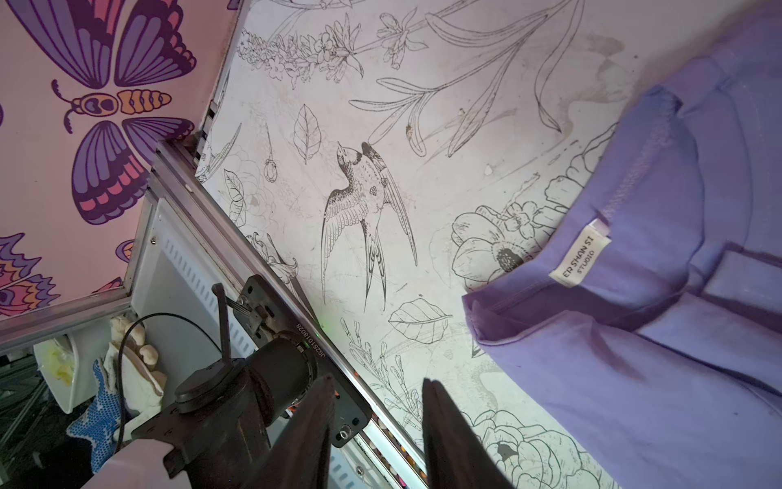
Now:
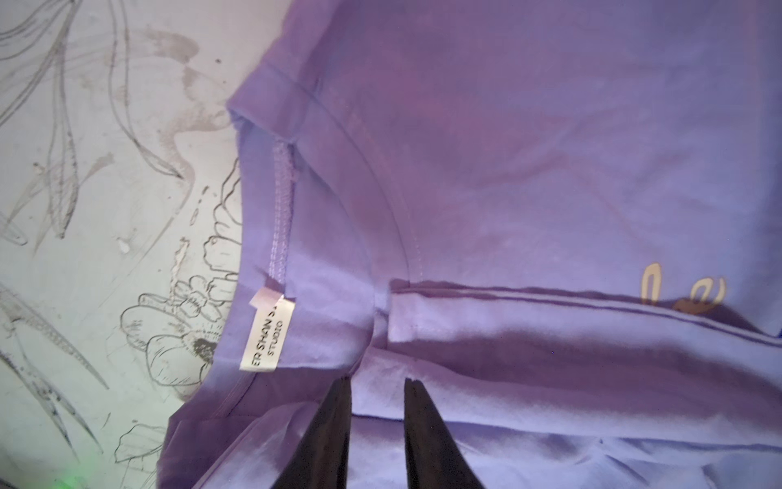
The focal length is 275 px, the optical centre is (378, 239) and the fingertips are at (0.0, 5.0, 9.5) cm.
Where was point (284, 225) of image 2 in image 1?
[636, 178]
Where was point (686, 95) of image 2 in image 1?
out of view
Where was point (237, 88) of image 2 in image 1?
[665, 73]
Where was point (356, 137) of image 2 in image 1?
[745, 122]
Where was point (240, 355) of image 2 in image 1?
[556, 265]
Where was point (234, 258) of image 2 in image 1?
[571, 195]
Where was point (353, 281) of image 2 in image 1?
[676, 236]
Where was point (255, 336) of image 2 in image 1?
[572, 255]
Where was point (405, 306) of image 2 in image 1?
[738, 266]
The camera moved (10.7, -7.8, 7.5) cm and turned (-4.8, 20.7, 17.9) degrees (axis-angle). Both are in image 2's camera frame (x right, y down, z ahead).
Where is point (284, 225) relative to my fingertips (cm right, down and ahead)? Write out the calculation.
Same point in image 1: (636, 178)
Lens distortion: small
Corrected for the turn = (636, 178) rotated by (4.8, -20.7, -17.9) degrees = (471, 119)
Parallax in x = 471 - 284 = 187 px
Pixels from centre = 471 - 378 = 93 px
Depth = (focal length * move right - pixels from centre * move ahead) / parallax = (275 * 10.7 - 93 * 7.5) / 187 = (2942.5 - 697.5) / 187 = 2245 / 187 = 12.0 cm
Right of the camera = (x - centre x) * depth / focal length = (284 - 378) * 12.0 / 275 = -4.1 cm
Down from the camera = (y - centre y) * depth / focal length = (225 - 239) * 12.0 / 275 = -0.6 cm
From the fingertips = (right, down, depth) - fingertips = (-4.1, -0.6, 12.0) - (0.0, 5.0, 9.5) = (-4.1, -5.6, 2.5) cm
If I closed now, would that point be between the fingertips? no
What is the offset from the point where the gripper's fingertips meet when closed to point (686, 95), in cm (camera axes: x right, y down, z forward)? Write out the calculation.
Same point in image 1: out of view, so can't triangulate
Depth: about 9.9 cm
Right of the camera: about 11.1 cm
Down from the camera: about -4.9 cm
From the fingertips = (right, down, depth) - fingertips = (11.1, -4.9, 9.9) - (0.0, 5.0, 9.5) = (11.1, -9.9, 0.4) cm
If I closed now, would that point be between the fingertips? no
